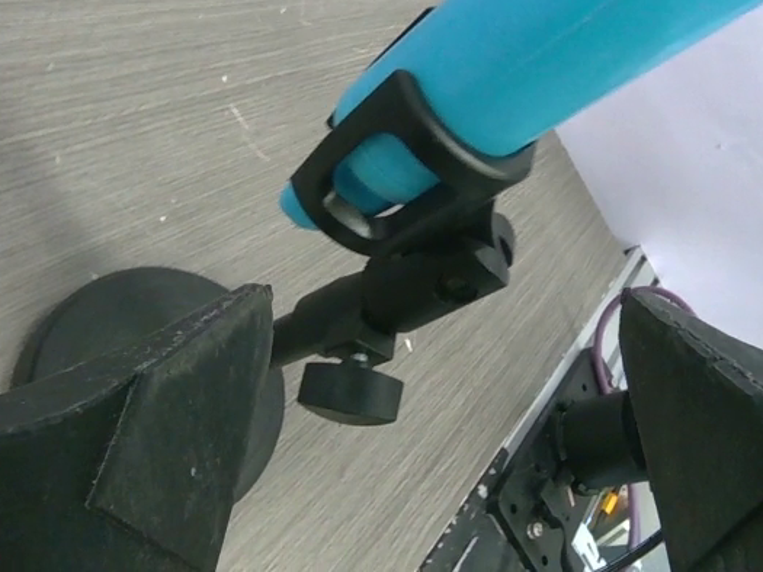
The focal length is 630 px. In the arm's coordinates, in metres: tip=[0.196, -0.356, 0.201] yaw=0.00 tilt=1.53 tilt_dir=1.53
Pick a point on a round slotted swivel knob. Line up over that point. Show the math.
Round slotted swivel knob: pixel (349, 394)
Going straight down, the gripper lands at: (343, 351)
Gap right in the image ≈ 0.004 m
Gap up in the image ≈ -0.011 m
Image right, in the arm's axes = (cos(yaw), sin(yaw)) = (cos(0.00), sin(0.00)) = (1.000, 0.000)
Image up, in the arm's axes = (-sin(yaw), cos(yaw)) = (0.000, 1.000)
Move = gap right · image right + gap up · image up = 0.004 · (1.000, 0.000) + (-0.011) · (0.000, 1.000) = (0.004, -0.011) m
Target = tip + move = (0.196, -0.356) + (0.004, -0.011) = (0.200, -0.367) m
Distance to move = √(0.004² + (-0.011)²) = 0.012 m
Lined up before moving (within 0.02 m)? 0.012 < 0.02, so yes
